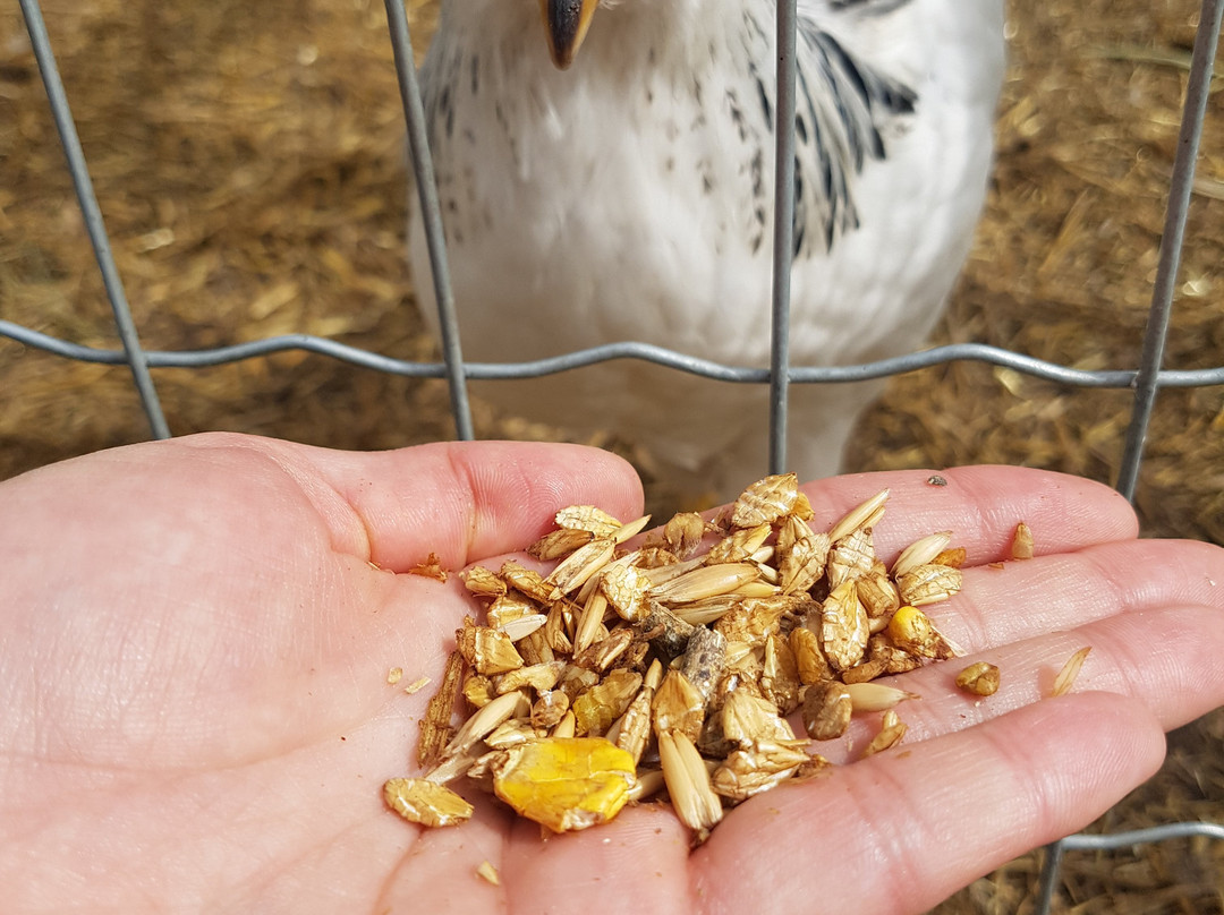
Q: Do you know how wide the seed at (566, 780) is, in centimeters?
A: It measures about 1.3 cm.
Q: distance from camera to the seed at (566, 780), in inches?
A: The seed at (566, 780) sits about 9.1 in away.
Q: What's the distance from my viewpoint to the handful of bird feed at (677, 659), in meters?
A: It's about 0.255 m away.
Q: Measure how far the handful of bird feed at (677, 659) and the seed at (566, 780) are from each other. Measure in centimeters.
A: About 3.2 cm, straight-line.
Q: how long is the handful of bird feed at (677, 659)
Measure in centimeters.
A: My estimate is 9.1 cm.
